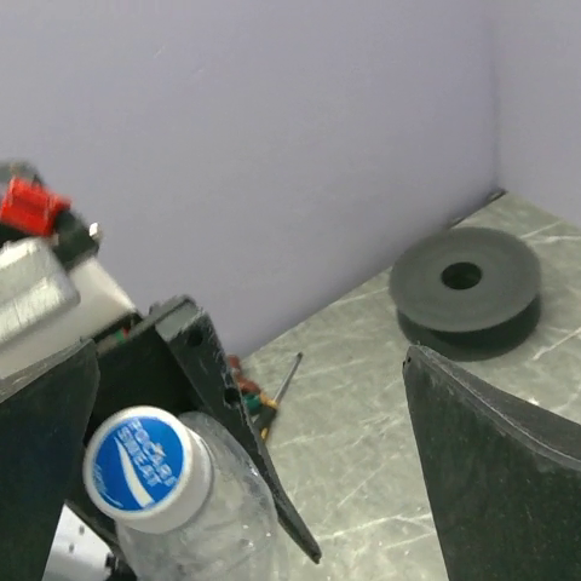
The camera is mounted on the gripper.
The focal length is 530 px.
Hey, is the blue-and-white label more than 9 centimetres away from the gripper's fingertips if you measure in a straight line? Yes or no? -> no
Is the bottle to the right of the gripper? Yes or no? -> no
